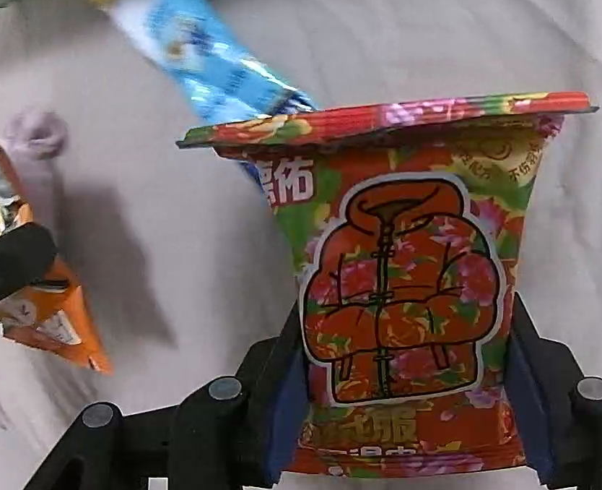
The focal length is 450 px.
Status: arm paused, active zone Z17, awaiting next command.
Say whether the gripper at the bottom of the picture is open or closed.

The gripper is partly open, with its fingers on either side of a package.

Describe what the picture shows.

A black gripper holds a red floral package with a padded jacket printed on it, above a pale cloth with a blue packet and an orange packet nearby.

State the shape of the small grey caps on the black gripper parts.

round

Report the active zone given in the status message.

Z17

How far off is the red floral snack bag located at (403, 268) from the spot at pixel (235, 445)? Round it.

about 5 centimetres

